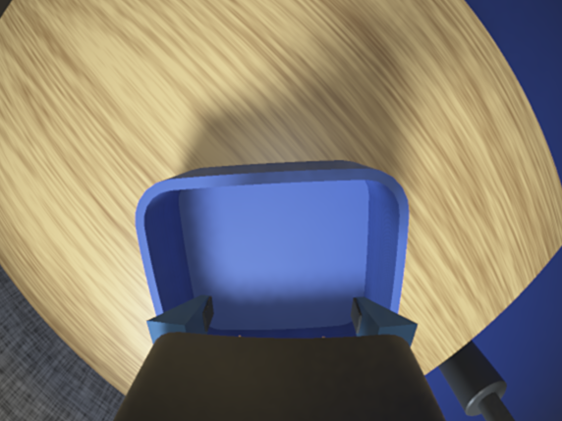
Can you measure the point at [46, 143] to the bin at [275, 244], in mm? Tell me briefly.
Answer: Close to 296 millimeters.
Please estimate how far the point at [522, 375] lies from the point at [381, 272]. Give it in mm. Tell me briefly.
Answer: roughly 2209 millimeters
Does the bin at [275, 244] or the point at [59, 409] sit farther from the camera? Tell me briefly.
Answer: The point at [59, 409] is further.
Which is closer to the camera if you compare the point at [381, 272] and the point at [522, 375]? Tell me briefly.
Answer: That would be the point at [381, 272].
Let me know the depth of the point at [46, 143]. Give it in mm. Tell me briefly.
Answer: About 258 millimeters from the camera.
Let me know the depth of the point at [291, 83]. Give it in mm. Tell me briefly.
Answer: The point at [291, 83] sits about 249 millimeters away.
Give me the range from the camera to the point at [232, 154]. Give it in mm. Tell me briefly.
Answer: The camera is 264 millimeters from the point at [232, 154].
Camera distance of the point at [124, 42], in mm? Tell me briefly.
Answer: 235 millimeters, roughly.
